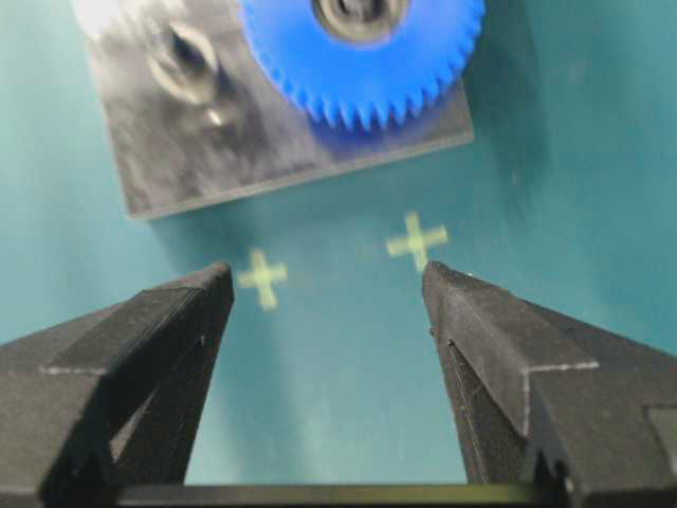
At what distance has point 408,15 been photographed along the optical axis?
23.9 cm

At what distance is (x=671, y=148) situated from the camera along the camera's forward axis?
0.304 m

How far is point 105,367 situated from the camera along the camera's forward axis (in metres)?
0.092

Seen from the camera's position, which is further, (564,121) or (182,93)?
(564,121)

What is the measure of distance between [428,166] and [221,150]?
92mm

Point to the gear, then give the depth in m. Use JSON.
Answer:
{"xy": [365, 64], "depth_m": 0.237}

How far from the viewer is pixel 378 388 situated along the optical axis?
0.312 m

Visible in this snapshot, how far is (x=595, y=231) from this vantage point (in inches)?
12.06

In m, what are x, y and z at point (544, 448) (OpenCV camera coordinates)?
(0.027, 0.023, 0.088)

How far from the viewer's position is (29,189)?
0.313 m

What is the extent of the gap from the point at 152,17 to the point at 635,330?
249 mm

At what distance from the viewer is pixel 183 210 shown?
12.29 inches

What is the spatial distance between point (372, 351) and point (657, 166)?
15.1cm

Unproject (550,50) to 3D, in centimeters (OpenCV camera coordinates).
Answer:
(9.6, -9.6, 30.4)

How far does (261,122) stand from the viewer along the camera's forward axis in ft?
0.943

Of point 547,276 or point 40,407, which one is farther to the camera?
point 547,276

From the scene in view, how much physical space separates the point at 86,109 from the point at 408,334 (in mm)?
178

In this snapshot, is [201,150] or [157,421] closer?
[157,421]
